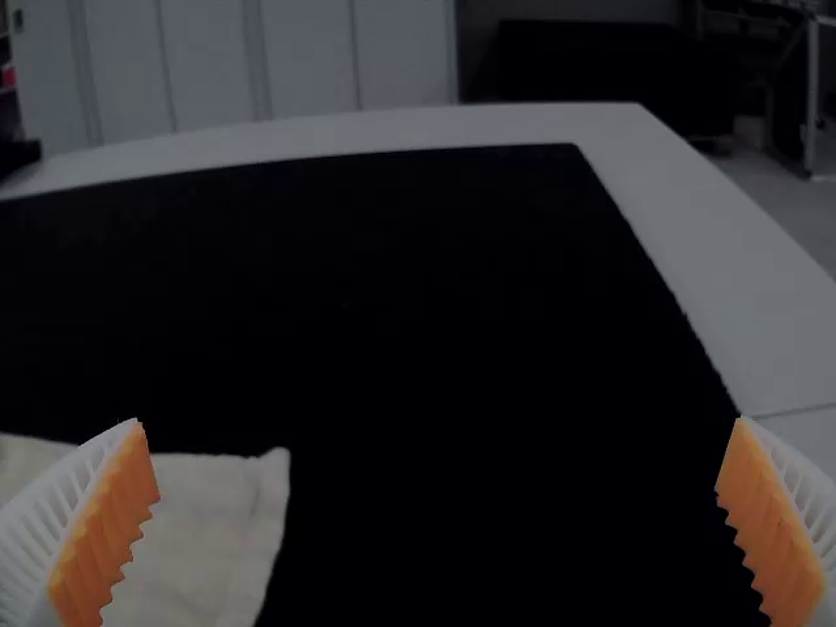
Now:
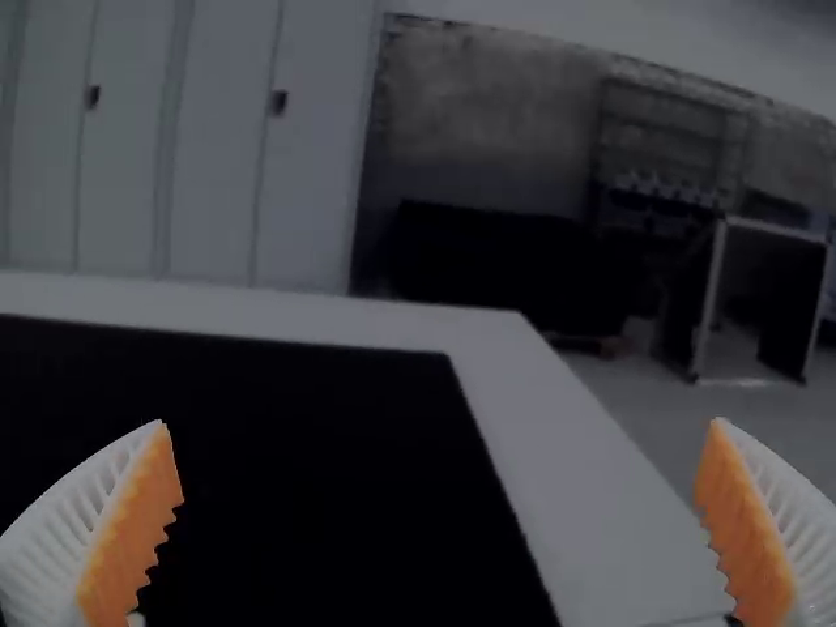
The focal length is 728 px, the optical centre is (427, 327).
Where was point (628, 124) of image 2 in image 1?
out of view
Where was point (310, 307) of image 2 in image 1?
[427, 115]
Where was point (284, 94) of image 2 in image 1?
out of view
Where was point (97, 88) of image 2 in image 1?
out of view
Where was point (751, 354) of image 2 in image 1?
out of view
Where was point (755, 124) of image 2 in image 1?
out of view
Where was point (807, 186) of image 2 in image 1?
out of view
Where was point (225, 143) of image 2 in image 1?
out of view
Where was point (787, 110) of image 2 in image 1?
out of view
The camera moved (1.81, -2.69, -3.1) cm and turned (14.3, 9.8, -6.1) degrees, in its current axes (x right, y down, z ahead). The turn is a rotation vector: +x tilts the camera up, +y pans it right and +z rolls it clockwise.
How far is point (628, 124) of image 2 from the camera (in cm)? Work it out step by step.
Match in image 1: out of view, so can't triangulate
Depth by eye ≈ 382.2 cm
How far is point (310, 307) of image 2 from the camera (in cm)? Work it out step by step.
Match in image 1: (427, 115)
Lens distortion: too large to triangulate
Depth by eye ≈ 105.5 cm
